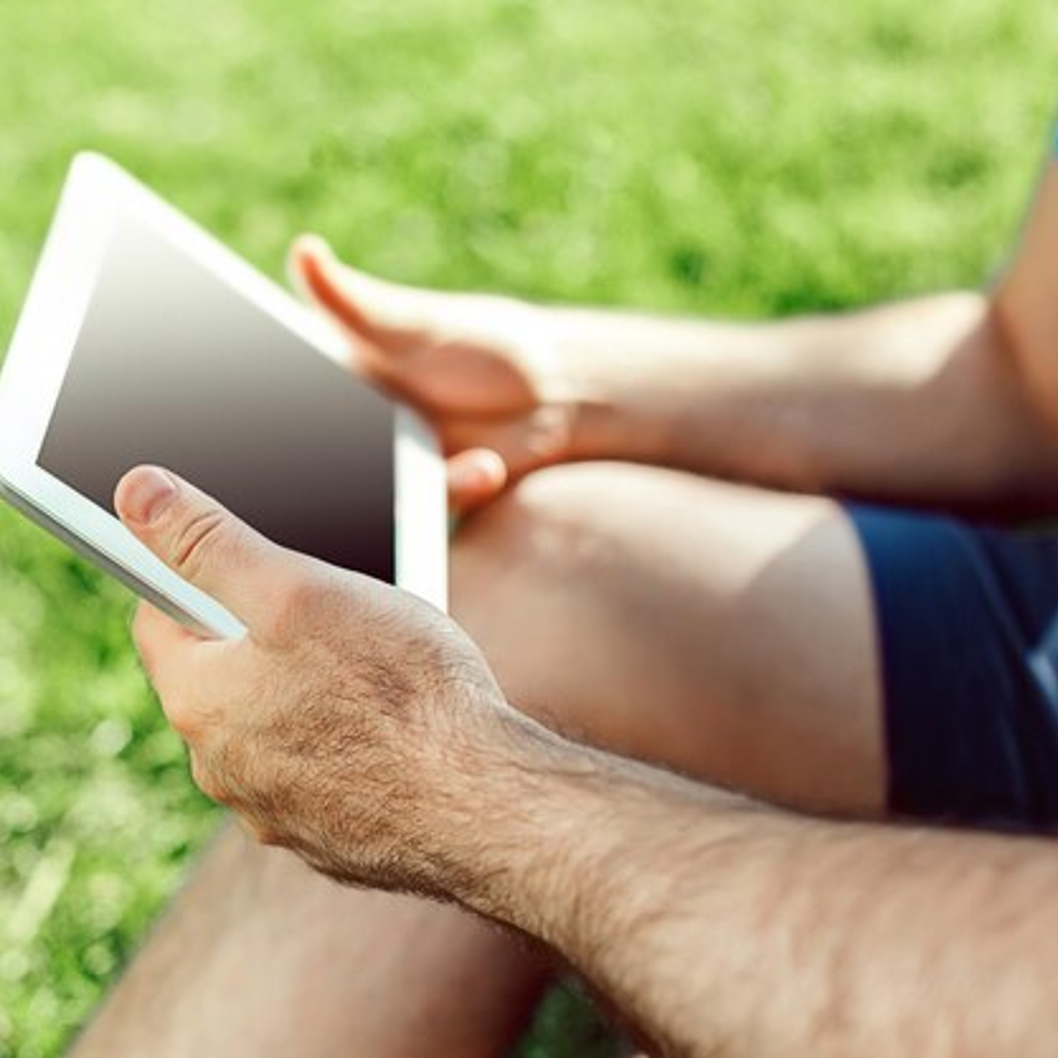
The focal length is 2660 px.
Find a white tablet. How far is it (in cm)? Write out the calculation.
Pixel: (199, 404)
Edges: (31, 293), (442, 567)
Size in pixels = √((442 − 31)² + (567 − 293)²) = 494 px
Physical size ≈ 16.0 cm
Distance = focal length × physical size / size in pixels = 2660 × 16.0 / 494 = 86.2 cm
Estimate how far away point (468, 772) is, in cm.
72.5
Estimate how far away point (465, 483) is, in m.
0.926
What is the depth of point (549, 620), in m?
0.869
